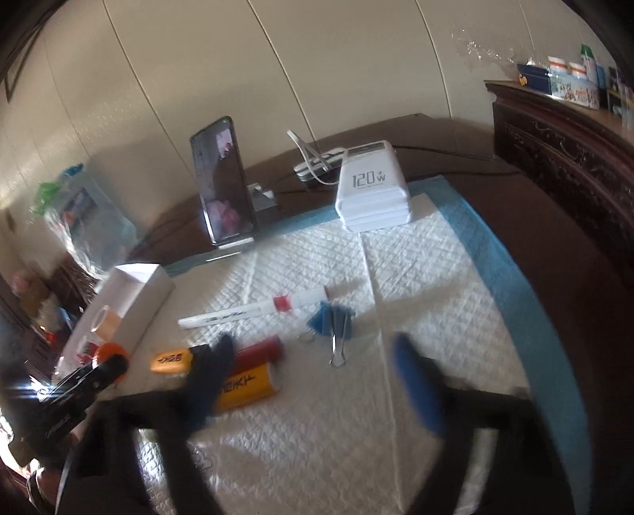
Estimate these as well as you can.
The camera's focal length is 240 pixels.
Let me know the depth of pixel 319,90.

Looks like 0.486 meters.

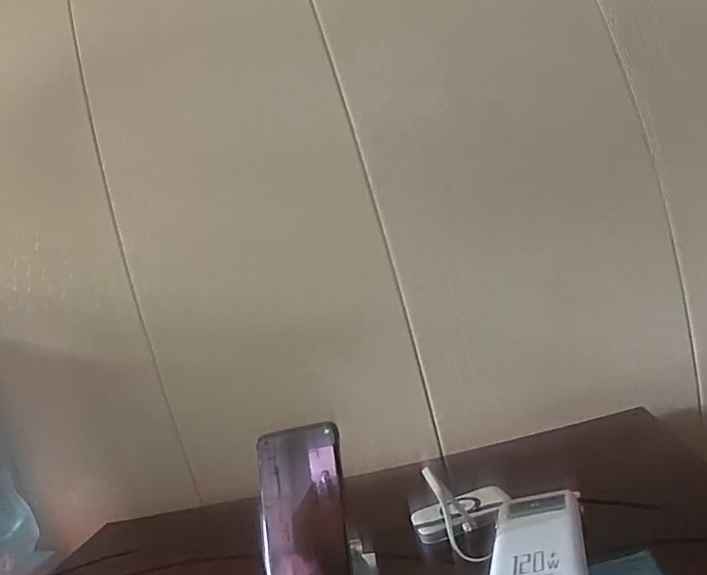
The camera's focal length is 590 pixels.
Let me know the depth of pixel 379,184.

Looks like 0.787 meters.

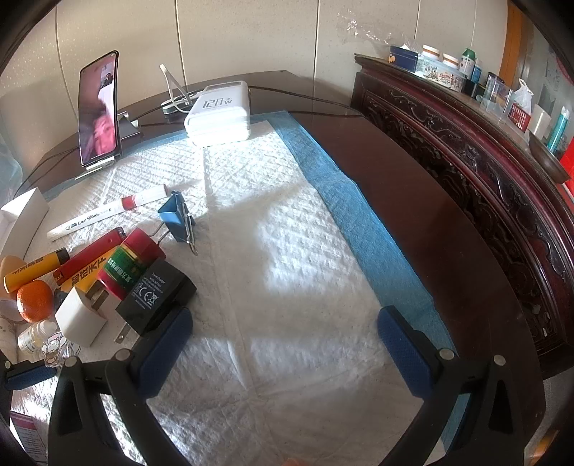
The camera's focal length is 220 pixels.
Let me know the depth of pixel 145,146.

Looks like 0.227 meters.

